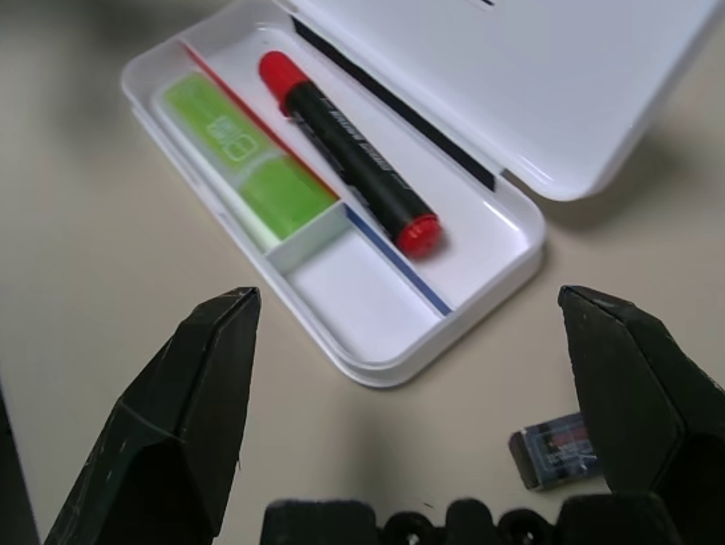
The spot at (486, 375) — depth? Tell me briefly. Somewhere near 167 millimeters.
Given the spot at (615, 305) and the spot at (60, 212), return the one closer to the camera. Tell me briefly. The spot at (615, 305), by the look of it.
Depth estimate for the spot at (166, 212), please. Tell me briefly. That's 218 millimeters.
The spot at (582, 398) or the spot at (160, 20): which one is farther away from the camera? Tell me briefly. Looks like the spot at (160, 20).
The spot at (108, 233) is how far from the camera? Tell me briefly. The depth is 216 millimeters.
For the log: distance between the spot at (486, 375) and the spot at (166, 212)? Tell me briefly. Just about 143 millimeters.
